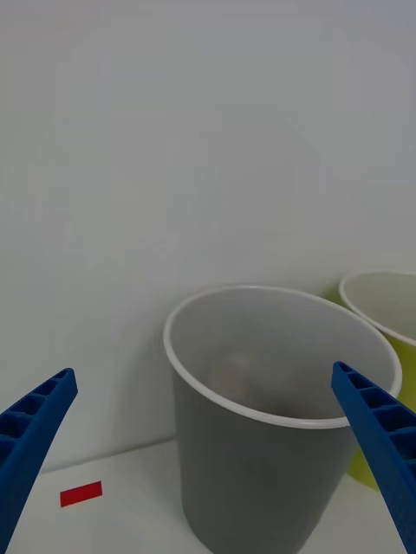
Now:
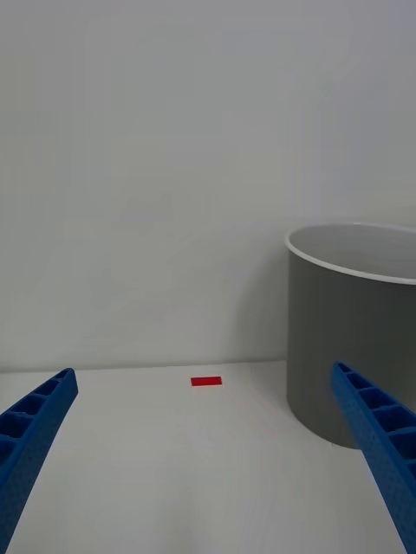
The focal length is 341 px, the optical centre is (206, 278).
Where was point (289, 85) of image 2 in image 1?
[161, 131]
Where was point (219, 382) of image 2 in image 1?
[98, 491]
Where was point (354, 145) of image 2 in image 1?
[243, 203]
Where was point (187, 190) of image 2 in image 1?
[29, 267]
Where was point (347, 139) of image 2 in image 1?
[236, 196]
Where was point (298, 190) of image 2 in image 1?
[181, 257]
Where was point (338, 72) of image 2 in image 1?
[221, 117]
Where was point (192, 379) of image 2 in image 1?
[63, 494]
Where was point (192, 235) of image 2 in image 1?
[44, 322]
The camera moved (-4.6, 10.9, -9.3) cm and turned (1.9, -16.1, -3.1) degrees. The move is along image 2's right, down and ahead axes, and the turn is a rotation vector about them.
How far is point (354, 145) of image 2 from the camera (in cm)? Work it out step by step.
Same point in image 1: (243, 203)
Lens distortion: small
Corrected for the turn = (243, 203) rotated by (-1.9, 16.1, 3.1) degrees = (349, 215)
Shift in y = 215 - 145 = 70 px
Pixels from centre = 215 - 278 = -63 px
Depth = (focal length * move down - pixels from centre * move ahead) / shift = (341 * 10.9 - (-63) * (-9.3)) / 70 = (3716.9 - 585.9) / 70 = 3131 / 70 = 44.7 cm
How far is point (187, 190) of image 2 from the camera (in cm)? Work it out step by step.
Same point in image 1: (29, 267)
Lens distortion: small
Corrected for the turn = (29, 267) rotated by (-1.9, 16.1, 3.1) degrees = (138, 273)
Shift in y = 273 - 190 = 83 px
Pixels from centre = 273 - 278 = -5 px
Depth = (focal length * move down - pixels from centre * move ahead) / shift = (341 * 10.9 - (-5) * (-9.3)) / 83 = (3716.9 - 46.5) / 83 = 3670.4 / 83 = 44.2 cm
